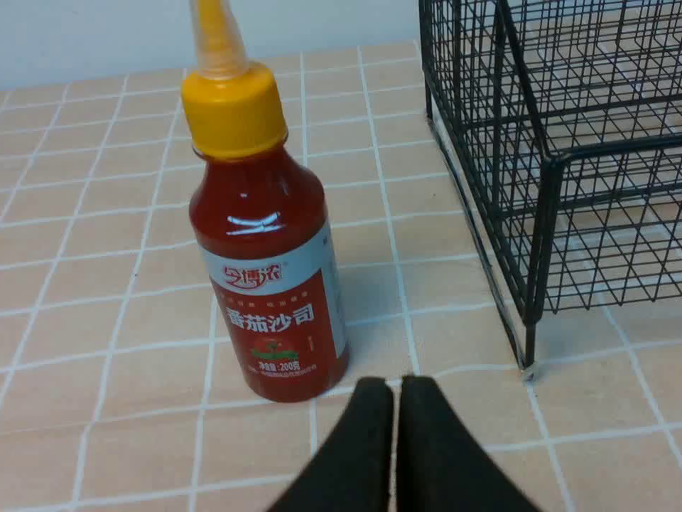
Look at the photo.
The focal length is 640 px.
The small red-sauce bottle at (266, 241) is it farther from camera than the surface at (97, 338)? (Y/N)
Answer:
N
What depth does the camera see the surface at (425, 70) at?
Answer:
The surface at (425, 70) lies at roughly 422 millimetres from the camera.
i need the depth for the surface at (440, 421)
Answer:
In camera coordinates, the surface at (440, 421) has a depth of 95 millimetres.
Could you estimate how far the surface at (15, 398) is from the camera?
Answer:
From the viewpoint of this photo, the surface at (15, 398) is 307 millimetres away.
So how far away from us is the surface at (597, 84) in this picture?
Answer:
Seen from the camera, the surface at (597, 84) lies at a depth of 456 millimetres.
Less than 300 millimetres from the camera: is that where the surface at (109, 34) is? (Y/N)
Answer:
N
